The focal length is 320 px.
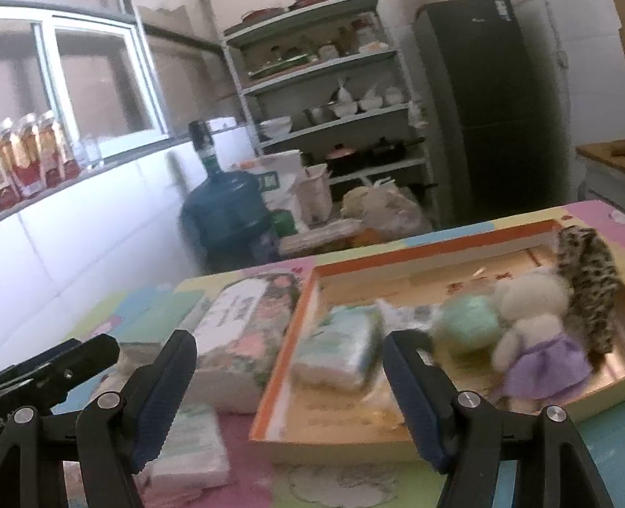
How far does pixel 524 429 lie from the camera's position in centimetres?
6.3

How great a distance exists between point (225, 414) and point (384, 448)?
0.14 metres

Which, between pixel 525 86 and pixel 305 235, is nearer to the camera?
pixel 305 235

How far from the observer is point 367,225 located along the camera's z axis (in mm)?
1036

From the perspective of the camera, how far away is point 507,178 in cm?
160.7

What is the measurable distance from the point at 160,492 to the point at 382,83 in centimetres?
217.7

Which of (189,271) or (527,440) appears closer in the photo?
(527,440)

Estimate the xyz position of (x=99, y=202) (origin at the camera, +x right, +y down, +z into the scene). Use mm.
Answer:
(-525, -127, 661)

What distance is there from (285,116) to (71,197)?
159.1 centimetres

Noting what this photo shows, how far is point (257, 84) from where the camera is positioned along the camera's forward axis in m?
1.71

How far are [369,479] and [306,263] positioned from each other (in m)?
0.34

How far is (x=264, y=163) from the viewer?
51.40 inches

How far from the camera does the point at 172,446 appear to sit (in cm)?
17.7

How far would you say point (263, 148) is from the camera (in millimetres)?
1934

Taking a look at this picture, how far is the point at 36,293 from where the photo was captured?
0.44 metres

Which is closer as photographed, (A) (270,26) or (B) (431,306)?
(B) (431,306)

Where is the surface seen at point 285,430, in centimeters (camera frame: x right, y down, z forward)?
(-1.8, 13.0, 21.2)

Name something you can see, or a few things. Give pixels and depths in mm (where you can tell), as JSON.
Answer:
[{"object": "leopard-print scrunchie", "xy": [585, 284]}, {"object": "tissue pack", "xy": [341, 347], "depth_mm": 242}, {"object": "purple skirt", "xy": [545, 368], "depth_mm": 147}, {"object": "pale green soft ball", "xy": [468, 324], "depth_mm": 202}]
